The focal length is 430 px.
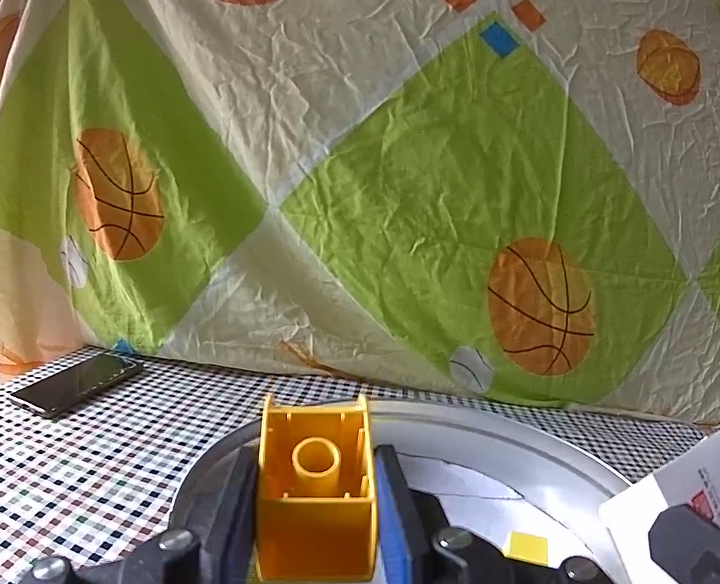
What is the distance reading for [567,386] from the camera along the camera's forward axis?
0.489m

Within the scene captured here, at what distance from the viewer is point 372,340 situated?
1.628ft

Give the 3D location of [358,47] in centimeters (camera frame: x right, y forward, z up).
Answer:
(0.6, 41.9, 27.4)

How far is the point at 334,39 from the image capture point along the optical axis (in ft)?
1.368

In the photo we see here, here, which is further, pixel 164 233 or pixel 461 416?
pixel 164 233

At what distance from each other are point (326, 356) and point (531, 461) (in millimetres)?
282

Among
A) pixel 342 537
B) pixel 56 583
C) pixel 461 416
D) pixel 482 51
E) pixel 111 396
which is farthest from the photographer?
pixel 482 51

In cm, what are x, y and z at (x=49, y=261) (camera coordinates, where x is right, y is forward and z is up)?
(-41.6, 46.6, 5.7)

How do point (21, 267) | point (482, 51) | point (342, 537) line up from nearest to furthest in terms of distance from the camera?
point (342, 537) → point (482, 51) → point (21, 267)

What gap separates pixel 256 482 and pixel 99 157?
48.2 centimetres

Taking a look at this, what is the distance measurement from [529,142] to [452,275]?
181 millimetres

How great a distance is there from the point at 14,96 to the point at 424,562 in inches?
26.01

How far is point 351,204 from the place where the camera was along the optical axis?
17.73 inches

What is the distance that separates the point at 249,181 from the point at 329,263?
13.0cm

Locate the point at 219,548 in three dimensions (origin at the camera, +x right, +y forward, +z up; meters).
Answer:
(-0.027, 0.068, -0.049)

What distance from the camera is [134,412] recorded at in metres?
0.348

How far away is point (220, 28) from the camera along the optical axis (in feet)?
1.344

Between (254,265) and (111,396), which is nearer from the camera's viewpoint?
(111,396)

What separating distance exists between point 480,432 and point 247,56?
446 millimetres

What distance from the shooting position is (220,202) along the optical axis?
459mm

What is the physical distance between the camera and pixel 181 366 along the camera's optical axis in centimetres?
48.3

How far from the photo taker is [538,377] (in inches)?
19.12
